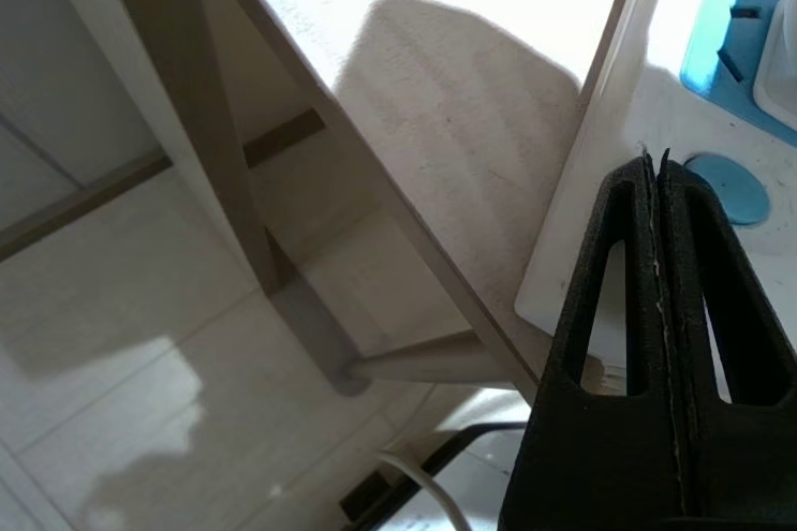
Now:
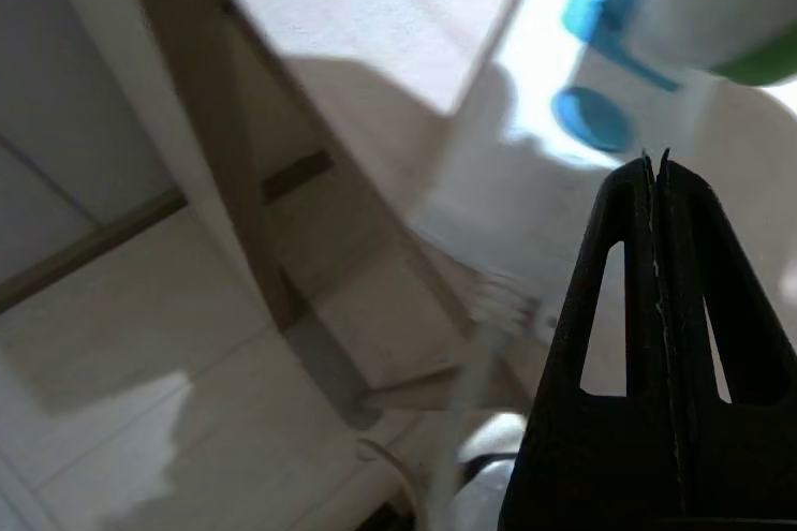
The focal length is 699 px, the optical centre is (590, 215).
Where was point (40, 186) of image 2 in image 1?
[13, 142]
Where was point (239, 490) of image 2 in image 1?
[227, 457]
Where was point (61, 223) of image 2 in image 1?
[38, 182]
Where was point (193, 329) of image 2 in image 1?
[179, 294]
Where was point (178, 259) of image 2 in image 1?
[162, 221]
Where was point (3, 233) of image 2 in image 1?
out of view
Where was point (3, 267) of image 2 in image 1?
out of view
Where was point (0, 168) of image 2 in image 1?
out of view
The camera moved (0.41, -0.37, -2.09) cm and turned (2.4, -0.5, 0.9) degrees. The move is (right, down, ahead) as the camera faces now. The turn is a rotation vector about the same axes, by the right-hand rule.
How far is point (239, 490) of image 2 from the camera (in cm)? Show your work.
Match in image 1: (227, 457)
Lens distortion: small
Corrected for the turn = (227, 457) rotated by (-2.4, 0.5, -0.9) degrees = (233, 495)
Disparity in x = 233 - 239 = -6 px, too small to triangulate
Depth ≈ 79.0 cm
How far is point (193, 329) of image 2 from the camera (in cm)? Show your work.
Match in image 1: (179, 294)
Lens distortion: small
Corrected for the turn = (179, 294) rotated by (-2.4, 0.5, -0.9) degrees = (186, 330)
Disparity in x = 186 - 193 = -7 px, too small to triangulate
Depth ≈ 80.6 cm
